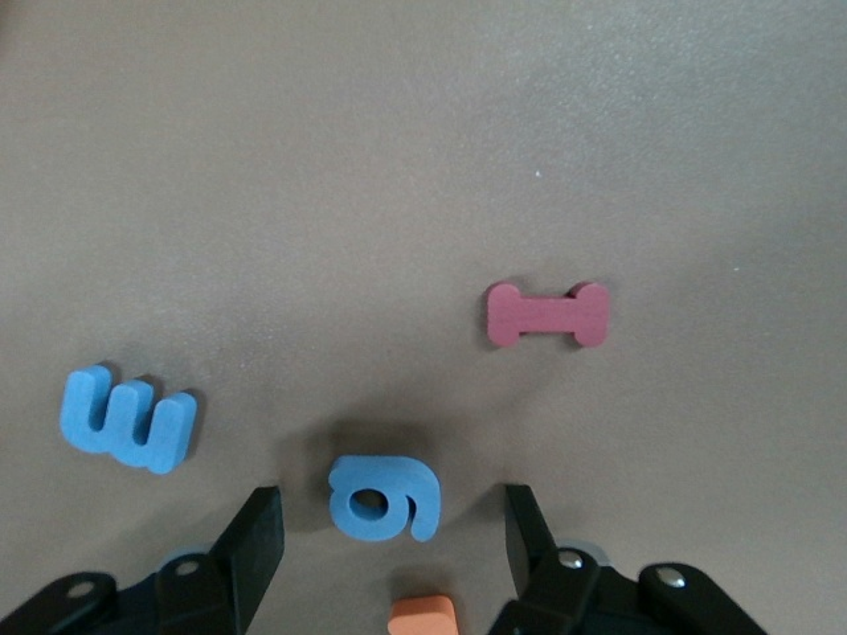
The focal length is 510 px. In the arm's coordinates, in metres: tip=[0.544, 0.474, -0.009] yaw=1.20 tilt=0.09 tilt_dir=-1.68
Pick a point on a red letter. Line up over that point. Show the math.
Red letter: at (548, 315)
Going straight down, the gripper lands at: (392, 505)
Gap right in the image ≈ 0.045 m
Gap up in the image ≈ 0.064 m
Image right, in the arm's axes = (cos(yaw), sin(yaw)) = (cos(1.20), sin(1.20)) = (0.362, 0.932)
Image up, in the arm's axes = (-sin(yaw), cos(yaw)) = (-0.932, 0.362)
Move = gap right · image right + gap up · image up = 0.045 · (0.362, 0.932) + 0.064 · (-0.932, 0.362) = (-0.043, 0.065) m
Goal = tip + move = (0.544, 0.474) + (-0.043, 0.065) = (0.501, 0.539) m
Length of the move = √((-0.043)² + 0.065²) = 0.078 m
Lined up before the move (within 0.02 m)? 0.078 ≥ 0.02, so no
